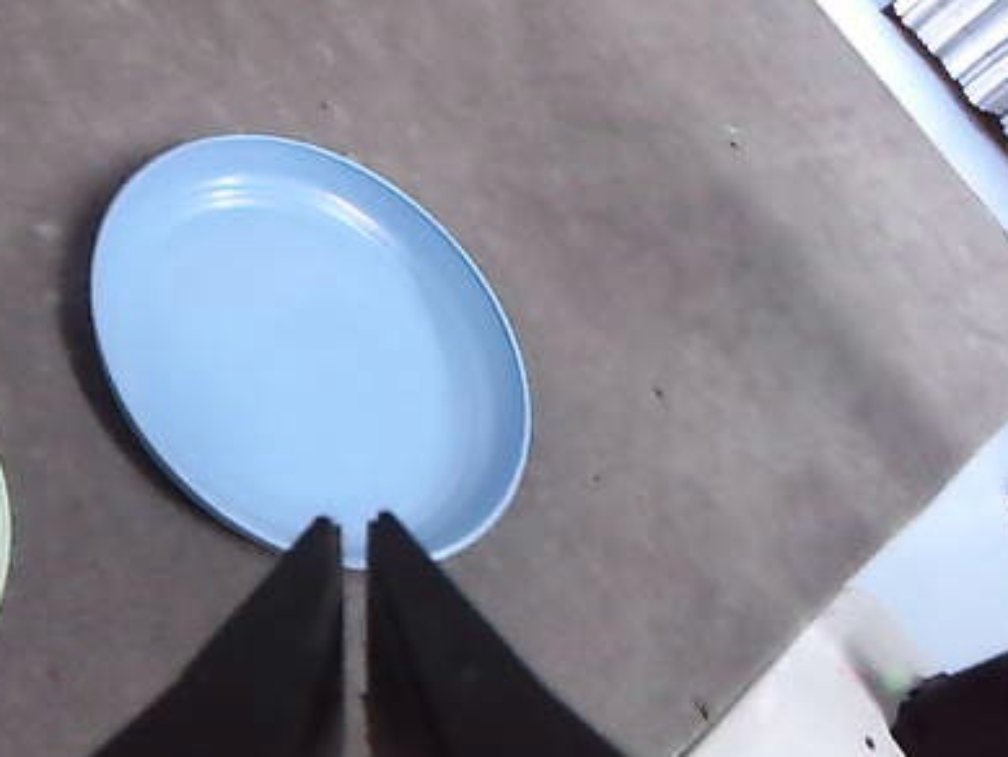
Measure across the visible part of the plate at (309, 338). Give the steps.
Real span ≈ 19.7 cm
Edges: (130, 177), (484, 531)
Span in the image = √((484 − 130)² + (531 − 177)²) = 501 px
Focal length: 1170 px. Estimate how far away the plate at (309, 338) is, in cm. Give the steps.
Depth = focal length × real span / span in the image = 1170 × 19.7 / 501 = 46.0 cm
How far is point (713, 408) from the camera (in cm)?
63.0
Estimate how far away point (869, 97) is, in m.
0.98
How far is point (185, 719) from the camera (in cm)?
8.3
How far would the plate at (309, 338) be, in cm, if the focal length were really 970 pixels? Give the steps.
Depth = focal length × real span / span in the image = 970 × 19.7 / 501 = 38.1 cm
